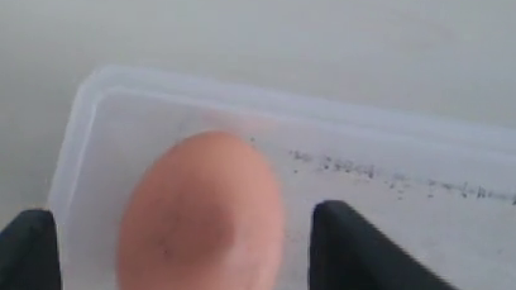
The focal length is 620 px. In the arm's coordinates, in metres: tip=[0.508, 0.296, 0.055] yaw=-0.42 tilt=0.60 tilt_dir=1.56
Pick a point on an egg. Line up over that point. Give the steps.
Egg: pixel (202, 242)
Where the gripper would land: (210, 244)
Gap right in the picture ≈ -0.002 m
Gap up in the picture ≈ 0.000 m
Picture right, in the arm's axes = (cos(yaw), sin(yaw)) = (cos(-0.42), sin(-0.42)) = (0.913, -0.408)
Picture up, in the arm's axes = (-sin(yaw), cos(yaw)) = (0.408, 0.913)
Move = gap right × picture right + gap up × picture up = -0.002 × (0.913, -0.408) + 0.000 × (0.408, 0.913) = (-0.002, 0.001) m
New position = tip + move = (0.508, 0.296) + (-0.002, 0.001) = (0.506, 0.297) m
Length of the move = √((-0.002)² + 0.001²) = 0.002 m
Lined up to begin with (within 0.02 m)? 0.002 < 0.02, so yes
